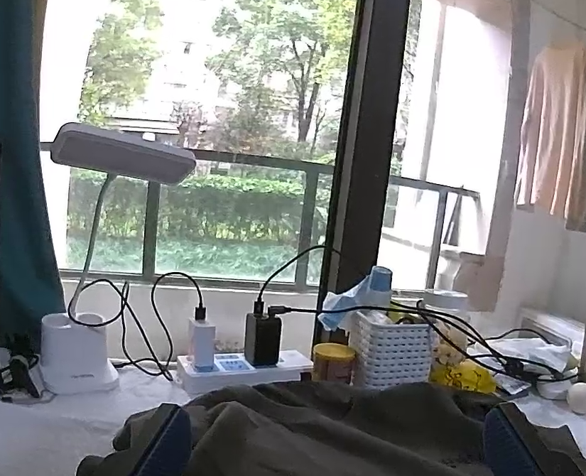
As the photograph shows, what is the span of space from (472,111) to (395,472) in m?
2.241

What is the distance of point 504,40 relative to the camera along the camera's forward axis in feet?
6.898

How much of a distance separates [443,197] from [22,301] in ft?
7.257

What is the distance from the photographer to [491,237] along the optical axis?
2219mm

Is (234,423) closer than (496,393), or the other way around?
(234,423)

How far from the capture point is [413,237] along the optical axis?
237.4cm

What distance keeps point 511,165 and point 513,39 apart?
752mm

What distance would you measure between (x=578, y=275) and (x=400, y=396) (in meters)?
2.285

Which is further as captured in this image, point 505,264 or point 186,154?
point 505,264

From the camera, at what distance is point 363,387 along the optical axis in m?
0.538

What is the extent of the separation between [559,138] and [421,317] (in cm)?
136.3

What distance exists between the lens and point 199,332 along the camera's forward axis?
54.7 cm

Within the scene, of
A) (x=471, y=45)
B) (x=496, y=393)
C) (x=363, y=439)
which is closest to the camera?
(x=363, y=439)

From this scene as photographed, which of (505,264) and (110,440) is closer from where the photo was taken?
(110,440)

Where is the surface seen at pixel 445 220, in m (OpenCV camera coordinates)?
(0.846, -0.109, 2.356)

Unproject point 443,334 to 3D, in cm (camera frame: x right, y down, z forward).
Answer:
(20.8, 13.3, 57.3)

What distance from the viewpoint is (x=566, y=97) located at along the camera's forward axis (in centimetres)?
142.9

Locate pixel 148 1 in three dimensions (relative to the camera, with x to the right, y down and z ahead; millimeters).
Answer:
(-595, -957, 1510)

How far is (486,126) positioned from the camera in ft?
7.259

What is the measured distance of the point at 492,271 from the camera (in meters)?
2.230

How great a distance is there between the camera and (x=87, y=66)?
60.30 inches

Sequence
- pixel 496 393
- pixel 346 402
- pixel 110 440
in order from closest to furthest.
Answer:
pixel 110 440, pixel 346 402, pixel 496 393

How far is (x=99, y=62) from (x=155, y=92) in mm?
279
